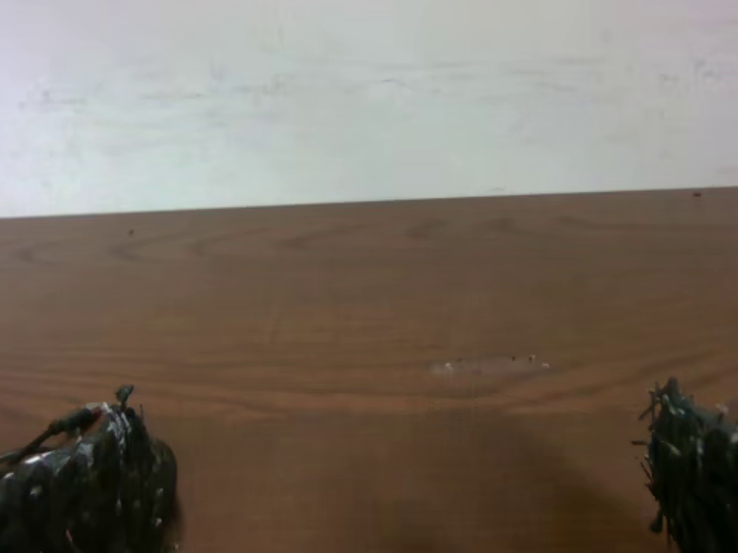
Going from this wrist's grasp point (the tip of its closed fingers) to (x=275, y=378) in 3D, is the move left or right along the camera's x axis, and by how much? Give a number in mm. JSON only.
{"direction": "left", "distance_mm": 69}

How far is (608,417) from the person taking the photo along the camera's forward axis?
0.982ft

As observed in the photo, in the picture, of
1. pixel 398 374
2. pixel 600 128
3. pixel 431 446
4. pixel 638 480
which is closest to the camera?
pixel 638 480

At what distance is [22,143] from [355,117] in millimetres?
402

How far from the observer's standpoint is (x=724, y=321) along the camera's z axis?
1.192ft

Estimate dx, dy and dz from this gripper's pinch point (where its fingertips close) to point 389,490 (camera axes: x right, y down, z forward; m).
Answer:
(0.008, 0.083, 0.178)

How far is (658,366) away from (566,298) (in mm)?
93

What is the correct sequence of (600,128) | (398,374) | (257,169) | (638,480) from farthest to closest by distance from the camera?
(257,169)
(600,128)
(398,374)
(638,480)

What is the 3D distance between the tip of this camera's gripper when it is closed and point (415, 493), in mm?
195

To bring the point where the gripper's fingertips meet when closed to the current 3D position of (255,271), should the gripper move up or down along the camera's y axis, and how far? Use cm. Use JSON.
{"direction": "up", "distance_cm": 4.0}

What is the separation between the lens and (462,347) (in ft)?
1.202

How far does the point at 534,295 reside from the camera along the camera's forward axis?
0.415 m

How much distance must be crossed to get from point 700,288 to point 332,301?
309mm

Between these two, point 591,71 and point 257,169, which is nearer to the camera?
point 591,71

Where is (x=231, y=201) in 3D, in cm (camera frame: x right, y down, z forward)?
(-17.0, -9.2, 62.4)

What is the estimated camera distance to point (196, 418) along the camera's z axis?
332mm

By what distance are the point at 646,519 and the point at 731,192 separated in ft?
1.992

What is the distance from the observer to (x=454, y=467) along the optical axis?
28.1 centimetres

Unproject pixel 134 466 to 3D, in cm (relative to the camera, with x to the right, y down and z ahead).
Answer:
(-4.3, 3.5, 9.2)

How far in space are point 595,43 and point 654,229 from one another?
0.662 ft

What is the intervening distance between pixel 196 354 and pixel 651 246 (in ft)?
1.375

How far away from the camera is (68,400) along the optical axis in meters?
0.359

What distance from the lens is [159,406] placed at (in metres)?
0.345

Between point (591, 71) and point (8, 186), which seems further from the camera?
point (8, 186)

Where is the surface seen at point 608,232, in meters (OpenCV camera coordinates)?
(0.242, -0.044, 0.494)

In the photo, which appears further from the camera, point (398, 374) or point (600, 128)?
point (600, 128)

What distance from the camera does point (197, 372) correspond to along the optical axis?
37.1 centimetres
